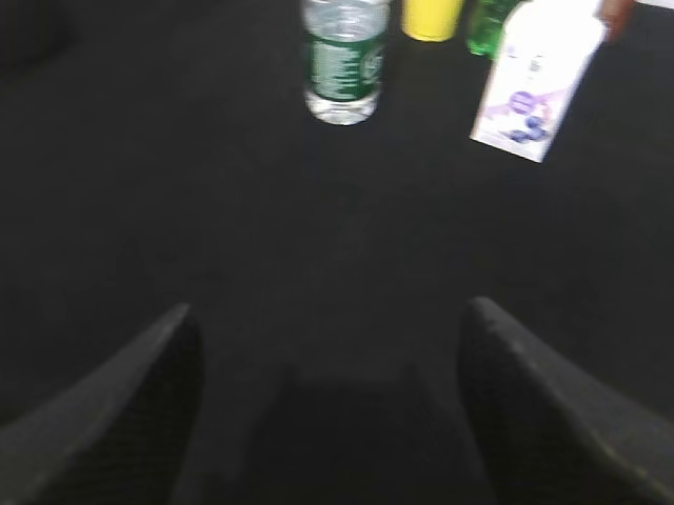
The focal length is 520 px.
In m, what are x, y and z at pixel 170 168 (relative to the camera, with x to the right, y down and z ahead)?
(-0.115, -0.044, 0.352)

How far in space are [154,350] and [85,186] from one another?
0.952ft

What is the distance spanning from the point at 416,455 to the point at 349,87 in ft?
0.76

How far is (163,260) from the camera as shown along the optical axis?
307 millimetres

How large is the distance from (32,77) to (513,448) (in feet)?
1.50

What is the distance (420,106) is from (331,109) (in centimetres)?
6.9

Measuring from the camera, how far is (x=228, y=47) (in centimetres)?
43.7

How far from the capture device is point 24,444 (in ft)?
0.22

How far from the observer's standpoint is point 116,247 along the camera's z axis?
314 mm

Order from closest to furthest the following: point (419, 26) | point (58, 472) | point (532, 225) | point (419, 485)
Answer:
point (58, 472) → point (419, 485) → point (532, 225) → point (419, 26)

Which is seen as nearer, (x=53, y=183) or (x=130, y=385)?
(x=130, y=385)

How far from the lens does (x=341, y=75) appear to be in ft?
1.13

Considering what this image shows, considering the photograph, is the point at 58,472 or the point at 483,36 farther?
the point at 483,36

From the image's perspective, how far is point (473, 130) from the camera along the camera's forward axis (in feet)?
1.21

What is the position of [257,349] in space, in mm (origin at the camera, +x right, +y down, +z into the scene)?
(-43, 61, 271)

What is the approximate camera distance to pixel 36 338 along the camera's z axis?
0.914 feet

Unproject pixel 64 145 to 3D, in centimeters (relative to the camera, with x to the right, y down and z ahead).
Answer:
(-19.4, -6.2, 36.8)

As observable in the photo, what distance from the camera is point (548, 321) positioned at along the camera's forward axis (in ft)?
0.91

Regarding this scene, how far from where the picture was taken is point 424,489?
0.23 metres

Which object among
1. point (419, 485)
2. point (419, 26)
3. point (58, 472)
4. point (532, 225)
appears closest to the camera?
point (58, 472)

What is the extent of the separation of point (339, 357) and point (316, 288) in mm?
43

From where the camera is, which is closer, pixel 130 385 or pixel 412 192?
pixel 130 385

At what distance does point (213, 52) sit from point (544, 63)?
267mm
